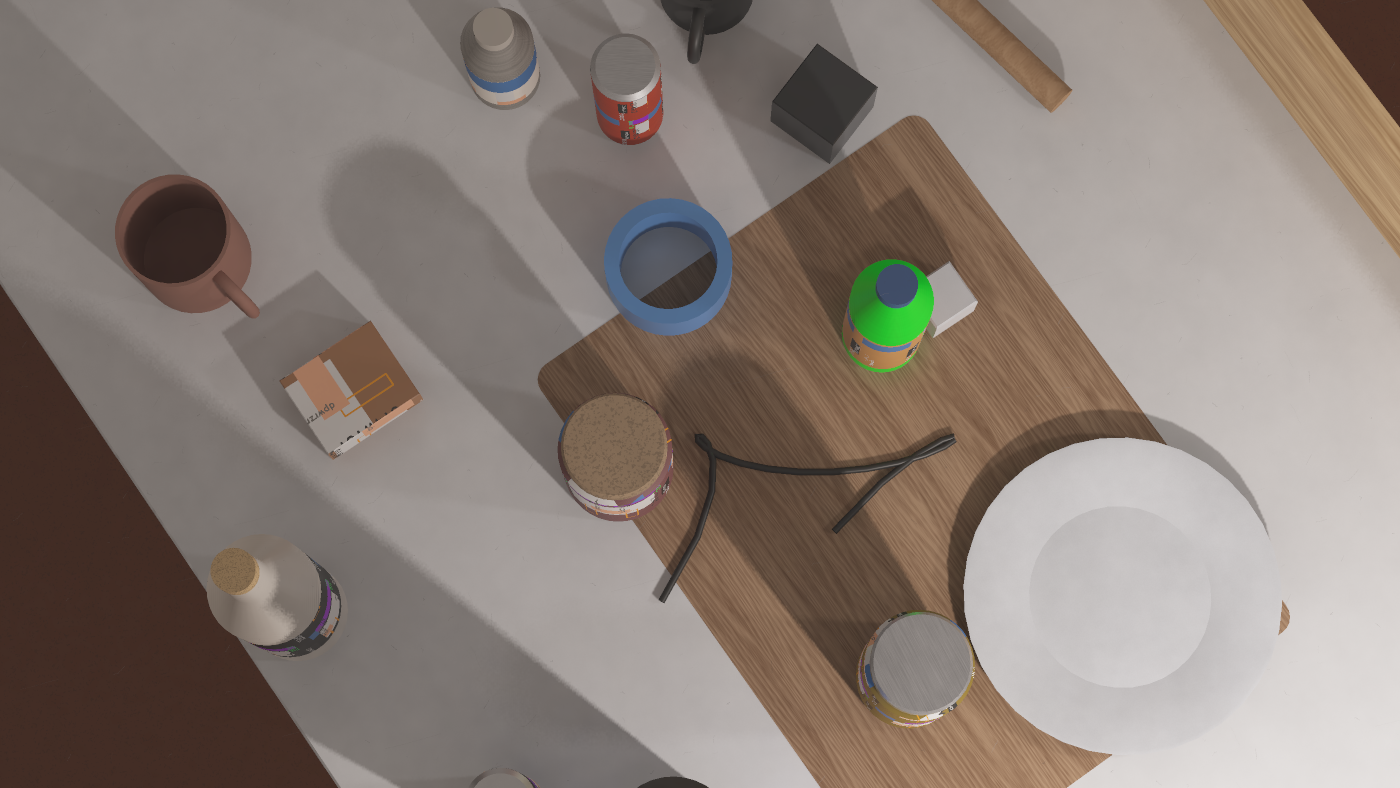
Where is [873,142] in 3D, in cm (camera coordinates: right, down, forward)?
(13.8, -20.0, 219.4)

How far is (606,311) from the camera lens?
7.123ft

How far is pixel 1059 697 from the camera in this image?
2108 millimetres

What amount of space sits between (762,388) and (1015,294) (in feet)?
0.698

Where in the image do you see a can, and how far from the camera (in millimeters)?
(627, 88), 2063 millimeters

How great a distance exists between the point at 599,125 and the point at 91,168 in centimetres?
40.4

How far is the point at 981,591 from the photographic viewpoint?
211.8cm

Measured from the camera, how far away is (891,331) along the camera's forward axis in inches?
79.75

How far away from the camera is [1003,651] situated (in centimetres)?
211.2

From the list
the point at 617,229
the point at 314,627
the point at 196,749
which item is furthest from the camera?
the point at 196,749

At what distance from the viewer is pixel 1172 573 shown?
2131 millimetres

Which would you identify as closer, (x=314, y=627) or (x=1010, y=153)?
(x=314, y=627)

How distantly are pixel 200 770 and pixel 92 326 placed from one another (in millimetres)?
920

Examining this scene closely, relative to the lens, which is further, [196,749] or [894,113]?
[196,749]

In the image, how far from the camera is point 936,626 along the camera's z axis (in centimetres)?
198.5

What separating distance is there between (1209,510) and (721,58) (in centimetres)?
52.4

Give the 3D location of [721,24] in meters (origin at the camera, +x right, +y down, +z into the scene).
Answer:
(0.017, -0.293, 2.189)

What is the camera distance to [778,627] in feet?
6.983
